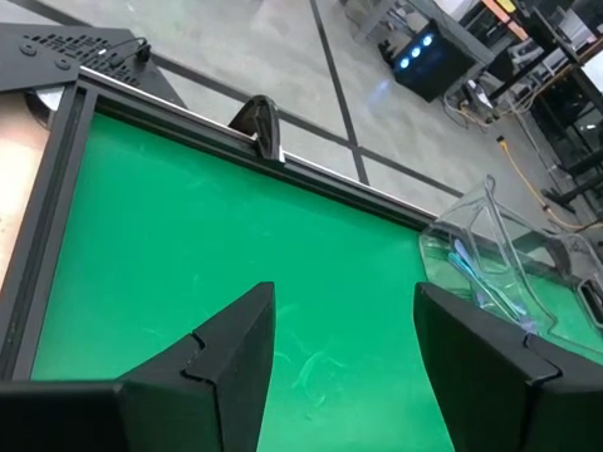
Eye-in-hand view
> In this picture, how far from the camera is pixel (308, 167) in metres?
around 0.404 metres
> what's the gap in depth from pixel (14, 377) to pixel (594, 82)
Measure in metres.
around 4.607 metres
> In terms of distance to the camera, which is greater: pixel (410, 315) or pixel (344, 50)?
pixel (344, 50)
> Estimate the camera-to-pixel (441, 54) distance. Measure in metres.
around 3.042 metres
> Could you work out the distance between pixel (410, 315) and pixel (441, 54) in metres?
around 3.130 metres
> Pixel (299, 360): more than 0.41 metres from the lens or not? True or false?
false
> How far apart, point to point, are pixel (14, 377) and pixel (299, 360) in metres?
around 0.172 metres
